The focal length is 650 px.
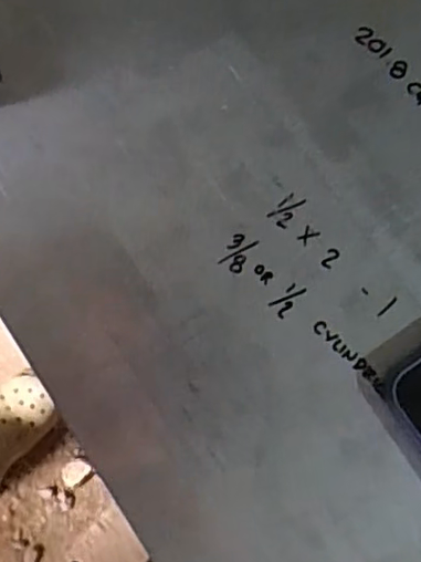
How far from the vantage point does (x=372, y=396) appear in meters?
0.285

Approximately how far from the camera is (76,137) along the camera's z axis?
1.008ft

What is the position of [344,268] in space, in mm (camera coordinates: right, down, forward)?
(60, -6, 294)

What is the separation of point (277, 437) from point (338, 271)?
7.7 centimetres

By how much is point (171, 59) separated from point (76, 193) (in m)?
0.081

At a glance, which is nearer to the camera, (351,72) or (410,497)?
(410,497)

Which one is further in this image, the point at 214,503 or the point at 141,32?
the point at 141,32

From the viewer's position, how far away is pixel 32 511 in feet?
3.707

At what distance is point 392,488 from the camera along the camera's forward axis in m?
0.278

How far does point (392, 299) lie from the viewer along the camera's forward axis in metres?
0.291

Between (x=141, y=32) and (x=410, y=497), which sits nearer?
(x=410, y=497)

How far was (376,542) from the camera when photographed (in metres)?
0.275

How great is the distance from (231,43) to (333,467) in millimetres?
201

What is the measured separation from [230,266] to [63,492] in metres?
0.941

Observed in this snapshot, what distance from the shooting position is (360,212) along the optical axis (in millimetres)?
297

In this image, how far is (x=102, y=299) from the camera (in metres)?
0.293

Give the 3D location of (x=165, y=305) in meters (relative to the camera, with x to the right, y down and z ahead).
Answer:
(-0.020, 0.011, 0.294)

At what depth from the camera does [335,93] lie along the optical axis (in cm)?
30.8

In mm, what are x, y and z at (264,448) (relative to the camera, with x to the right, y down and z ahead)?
(23, 71, 284)

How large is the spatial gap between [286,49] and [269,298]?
12.4 cm

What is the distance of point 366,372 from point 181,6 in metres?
0.198
